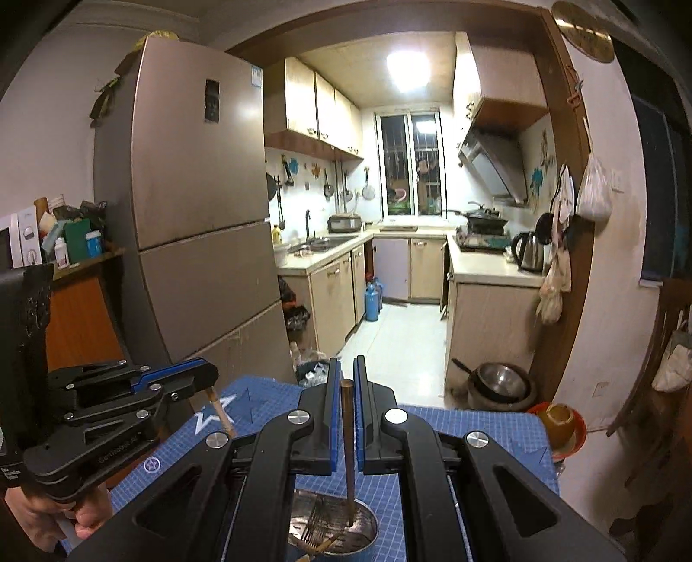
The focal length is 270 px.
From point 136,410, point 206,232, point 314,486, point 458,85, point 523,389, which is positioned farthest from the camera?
point 458,85

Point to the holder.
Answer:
(364, 531)

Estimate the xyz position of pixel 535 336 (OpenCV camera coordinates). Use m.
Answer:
(1.021, 0.228, 1.152)

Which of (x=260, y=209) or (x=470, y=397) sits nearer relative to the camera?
(x=260, y=209)

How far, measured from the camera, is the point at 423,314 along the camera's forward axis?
2654 mm

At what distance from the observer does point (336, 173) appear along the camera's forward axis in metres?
2.964

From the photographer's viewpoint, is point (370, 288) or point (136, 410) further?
point (370, 288)

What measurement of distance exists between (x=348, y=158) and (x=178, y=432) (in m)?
2.994

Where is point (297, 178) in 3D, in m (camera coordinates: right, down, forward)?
(-0.440, -1.083, 2.294)

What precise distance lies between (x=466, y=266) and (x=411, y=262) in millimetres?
1379

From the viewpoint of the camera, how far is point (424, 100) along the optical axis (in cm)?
232.8

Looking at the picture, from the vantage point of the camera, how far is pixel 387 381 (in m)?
1.706

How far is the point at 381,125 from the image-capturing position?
2750 mm

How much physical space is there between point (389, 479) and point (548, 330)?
1170 millimetres

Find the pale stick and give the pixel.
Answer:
[221,411]

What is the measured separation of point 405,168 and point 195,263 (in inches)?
113.42

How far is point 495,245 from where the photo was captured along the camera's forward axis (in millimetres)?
1553

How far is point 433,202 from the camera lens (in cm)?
297.7

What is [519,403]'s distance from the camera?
37.42 inches
